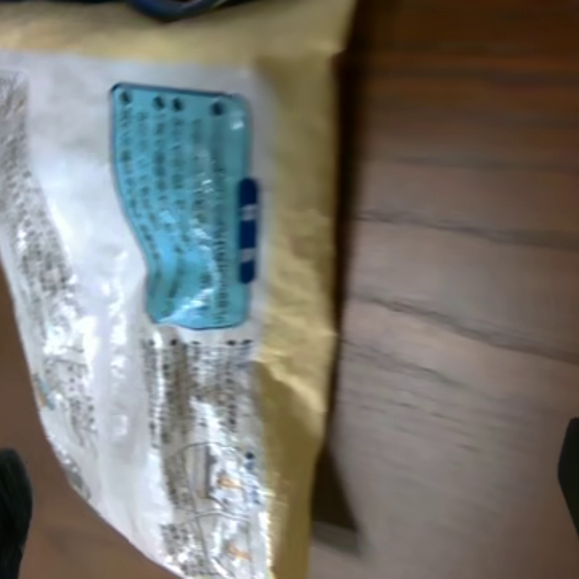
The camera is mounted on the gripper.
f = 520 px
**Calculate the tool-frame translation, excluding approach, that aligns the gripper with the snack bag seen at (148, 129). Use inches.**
1.1 inches left; 2.2 inches up

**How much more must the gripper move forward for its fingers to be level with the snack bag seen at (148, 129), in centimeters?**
4.2 centimeters

